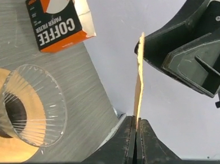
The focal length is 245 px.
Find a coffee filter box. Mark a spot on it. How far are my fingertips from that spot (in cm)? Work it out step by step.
Where the fingertips would meet: pixel (134, 123), depth ≈ 14.9 cm
Coffee filter box: pixel (60, 14), depth ≈ 55.3 cm
Ahead = object depth - fingertip depth = 55.3 - 14.9 = 40.4 cm
Right of the fingertips ≈ -17.5 cm
Down from the fingertips ≈ -20.1 cm
Distance = sqrt(ahead^2 + right^2 + down^2) = sqrt(40.4^2 + (-17.5)^2 + (-20.1)^2) = 48.4 cm
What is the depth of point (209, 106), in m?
0.812
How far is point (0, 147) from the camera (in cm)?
27.0
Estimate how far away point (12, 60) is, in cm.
50.3
